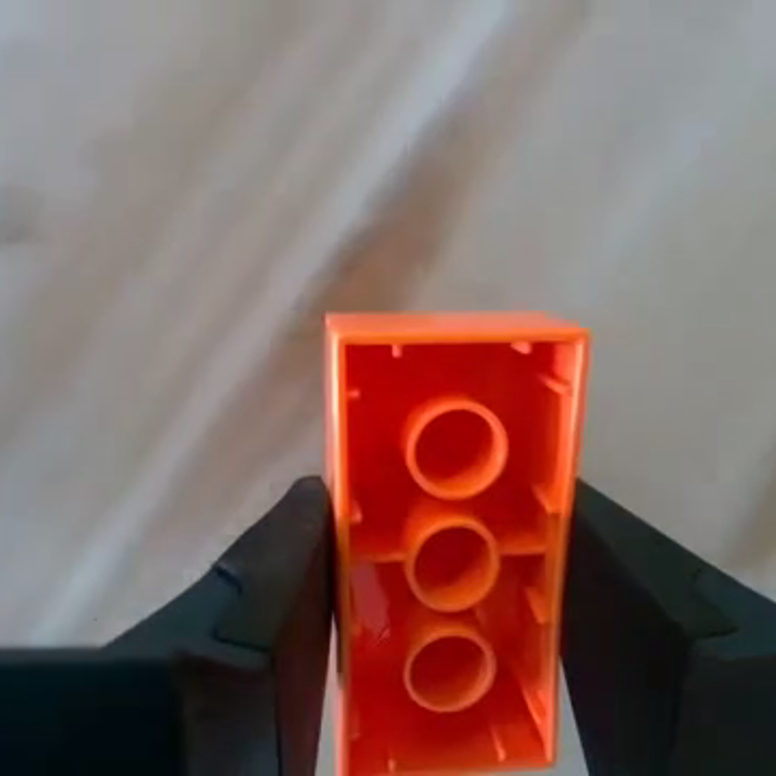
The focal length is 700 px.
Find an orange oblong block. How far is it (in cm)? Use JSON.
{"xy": [451, 384], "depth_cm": 8.9}
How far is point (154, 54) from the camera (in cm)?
12.4
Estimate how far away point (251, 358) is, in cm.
13.4
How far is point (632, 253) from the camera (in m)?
0.140
